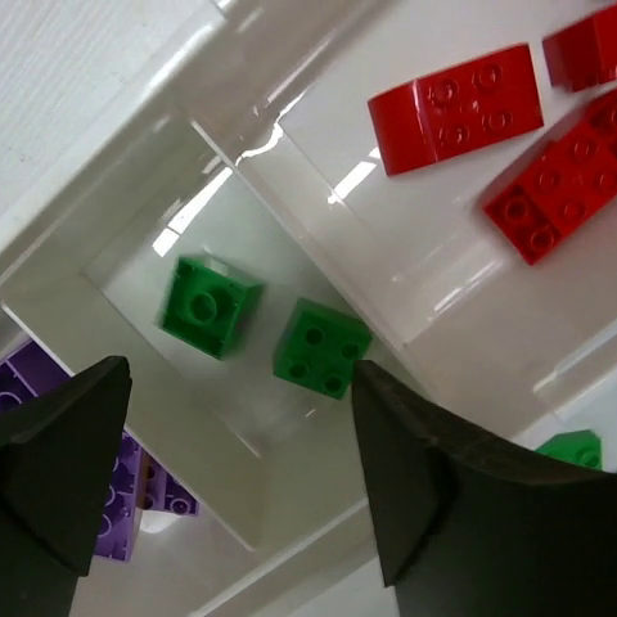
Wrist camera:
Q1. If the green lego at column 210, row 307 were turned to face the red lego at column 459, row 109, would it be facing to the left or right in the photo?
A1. Right

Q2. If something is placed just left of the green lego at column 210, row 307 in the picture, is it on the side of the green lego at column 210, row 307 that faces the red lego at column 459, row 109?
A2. No

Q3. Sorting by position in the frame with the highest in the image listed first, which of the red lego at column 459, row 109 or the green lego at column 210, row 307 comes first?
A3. The red lego

